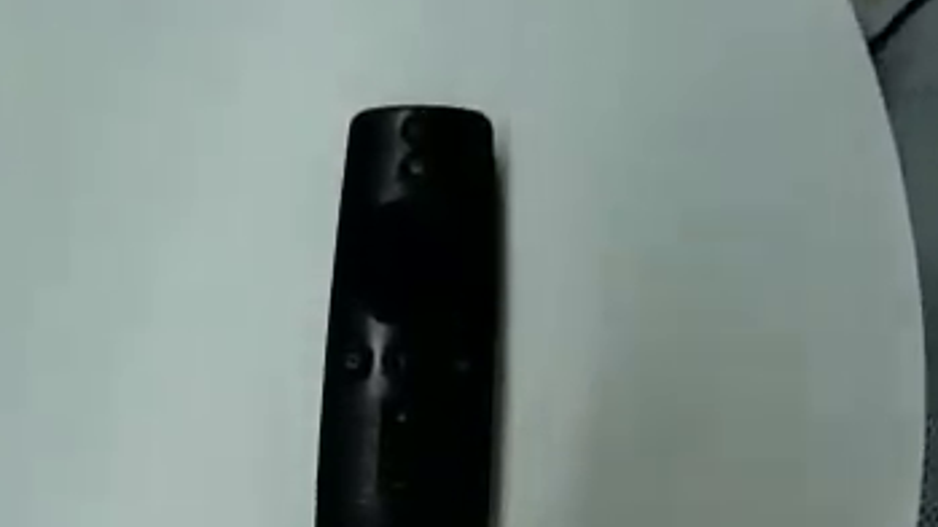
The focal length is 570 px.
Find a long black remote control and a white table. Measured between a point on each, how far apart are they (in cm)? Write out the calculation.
Long black remote control: pixel (404, 420), depth ≈ 11.3 cm
White table: pixel (4, 315), depth ≈ 15.1 cm
Gap across the image ≈ 13.2 cm
Depth gap = 15.1 - 11.3 = 3.8 cm
Total distance = sqrt(gap across the image^2 + depth gap^2) = sqrt(13.2^2 + 3.8^2) = 13.7 cm
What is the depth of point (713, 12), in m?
0.169
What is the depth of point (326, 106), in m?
0.161
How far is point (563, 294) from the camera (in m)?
0.146
